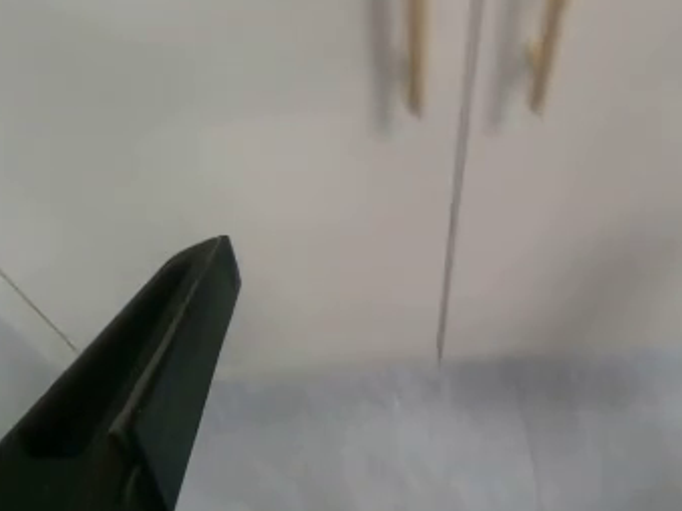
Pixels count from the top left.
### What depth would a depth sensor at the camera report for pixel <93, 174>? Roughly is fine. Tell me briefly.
From where the picture was taken, pixel <93, 174> is about 54 cm away.

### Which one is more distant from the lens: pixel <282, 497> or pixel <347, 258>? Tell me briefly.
Between pixel <347, 258> and pixel <282, 497>, the one that lies farther from the camera is pixel <282, 497>.

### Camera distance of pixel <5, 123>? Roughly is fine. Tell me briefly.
The distance between the lens and pixel <5, 123> is 49 cm.

